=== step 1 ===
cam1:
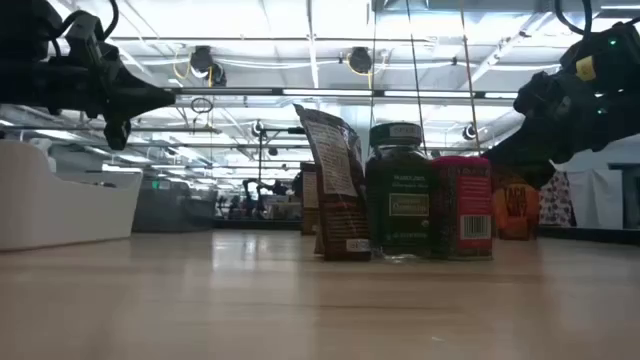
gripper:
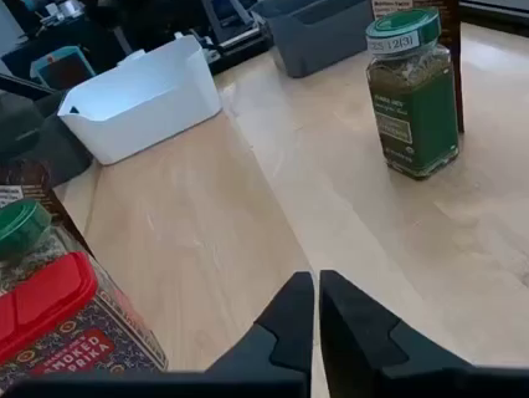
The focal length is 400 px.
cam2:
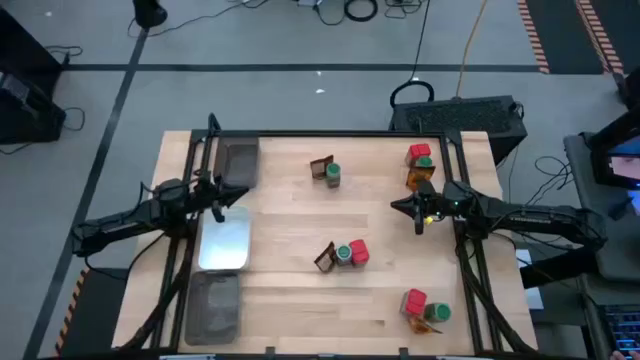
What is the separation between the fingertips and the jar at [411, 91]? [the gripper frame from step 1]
0.174 m
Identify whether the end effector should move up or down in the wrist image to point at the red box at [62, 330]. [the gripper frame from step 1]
down
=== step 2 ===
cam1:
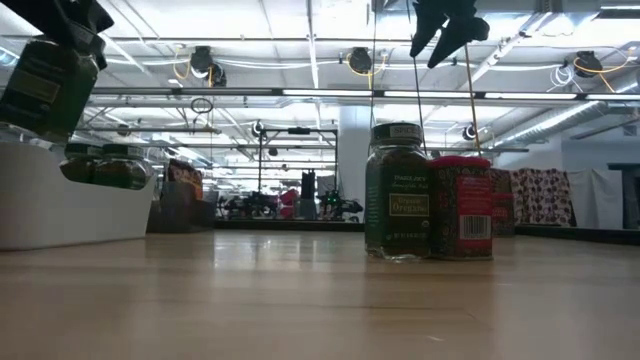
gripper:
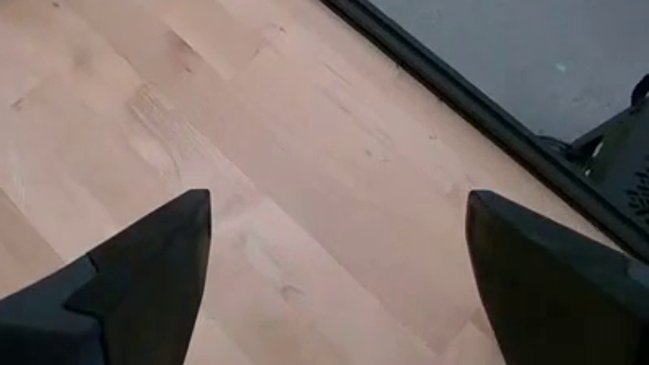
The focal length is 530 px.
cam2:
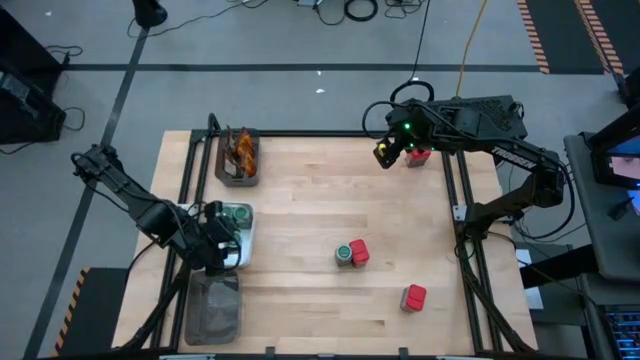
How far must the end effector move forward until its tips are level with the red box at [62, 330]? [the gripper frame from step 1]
0.067 m
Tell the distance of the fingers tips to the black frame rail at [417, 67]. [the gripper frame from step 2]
0.350 m
